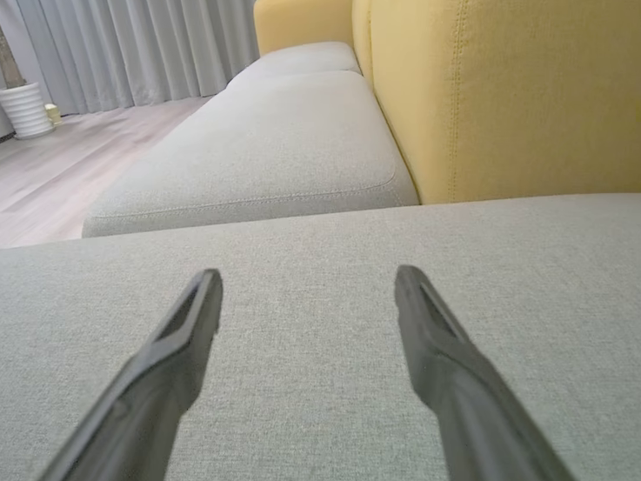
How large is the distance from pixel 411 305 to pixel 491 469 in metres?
0.039

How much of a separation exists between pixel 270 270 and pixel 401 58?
0.605 meters

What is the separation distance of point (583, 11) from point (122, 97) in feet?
13.413

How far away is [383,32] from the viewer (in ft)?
3.649

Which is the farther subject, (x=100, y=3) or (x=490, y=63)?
(x=100, y=3)

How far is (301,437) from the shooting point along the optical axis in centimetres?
22.9

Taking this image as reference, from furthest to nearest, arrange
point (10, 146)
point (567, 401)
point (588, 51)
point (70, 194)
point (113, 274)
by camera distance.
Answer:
point (10, 146) > point (70, 194) > point (588, 51) > point (113, 274) > point (567, 401)

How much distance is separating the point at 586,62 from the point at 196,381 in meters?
0.576

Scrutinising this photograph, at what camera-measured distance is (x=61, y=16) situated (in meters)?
3.511

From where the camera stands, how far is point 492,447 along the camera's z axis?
6.5 cm

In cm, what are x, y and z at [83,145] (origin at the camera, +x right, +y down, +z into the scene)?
(-151.0, -60.6, 266.4)

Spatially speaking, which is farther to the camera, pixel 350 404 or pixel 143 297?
pixel 143 297

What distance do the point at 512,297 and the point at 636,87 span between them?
1.238 feet

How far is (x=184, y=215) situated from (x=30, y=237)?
117.4 centimetres

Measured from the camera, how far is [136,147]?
8.040 ft

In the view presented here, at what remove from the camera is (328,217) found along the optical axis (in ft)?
1.599

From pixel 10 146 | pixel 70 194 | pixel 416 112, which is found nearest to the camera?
pixel 416 112

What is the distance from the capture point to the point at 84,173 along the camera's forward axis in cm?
212.1

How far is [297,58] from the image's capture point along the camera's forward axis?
2.077 meters

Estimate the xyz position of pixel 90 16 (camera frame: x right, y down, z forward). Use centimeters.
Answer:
(-194.6, -189.0, 351.3)

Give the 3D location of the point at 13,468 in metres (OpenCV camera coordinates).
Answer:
(-0.176, 0.131, 0.231)

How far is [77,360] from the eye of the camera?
0.299 meters

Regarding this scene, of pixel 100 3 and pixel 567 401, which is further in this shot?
pixel 100 3
